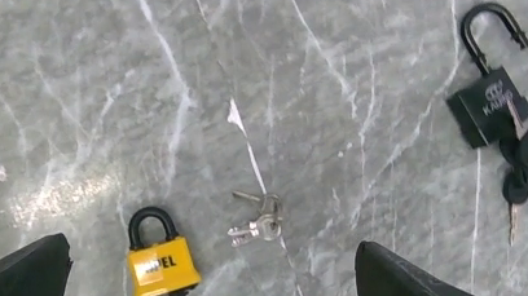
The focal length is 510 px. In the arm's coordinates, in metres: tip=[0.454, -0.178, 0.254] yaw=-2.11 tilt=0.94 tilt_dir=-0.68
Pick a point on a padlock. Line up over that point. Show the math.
Padlock: pixel (162, 268)
Where the gripper would land: (167, 228)
Offset right in the image ≈ -0.004 m
Offset up in the image ≈ -0.028 m
Image right, in the arm's axes = (cos(yaw), sin(yaw)) = (cos(-2.11), sin(-2.11)) = (-0.513, -0.858)
Image up, in the arm's axes = (-sin(yaw), cos(yaw)) = (0.858, -0.513)
Move = offset right × image right + offset up × image up = -0.004 × (-0.513, -0.858) + (-0.028) × (0.858, -0.513) = (-0.022, 0.018) m
New position = tip + move = (0.454, -0.178) + (-0.022, 0.018) = (0.432, -0.160) m
Length of the move = √((-0.022)² + 0.018²) = 0.028 m
Lined up already (within 0.02 m)? 0.028 ≥ 0.02, so no
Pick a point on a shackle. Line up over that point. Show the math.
Shackle: pixel (489, 7)
Where the gripper would land: (167, 228)
Offset right in the image ≈ 0.268 m
Offset up in the image ≈ 0.187 m
Image right, in the arm's axes = (cos(yaw), sin(yaw)) = (cos(-2.11), sin(-2.11)) = (-0.513, -0.858)
Image up, in the arm's axes = (-sin(yaw), cos(yaw)) = (0.858, -0.513)
Move = offset right × image right + offset up × image up = 0.268 × (-0.513, -0.858) + 0.187 × (0.858, -0.513) = (0.023, -0.326) m
New position = tip + move = (0.454, -0.178) + (0.023, -0.326) = (0.477, -0.504) m
Length of the move = √(0.023² + (-0.326)²) = 0.327 m
Lined up already (within 0.02 m)? 0.327 ≥ 0.02, so no
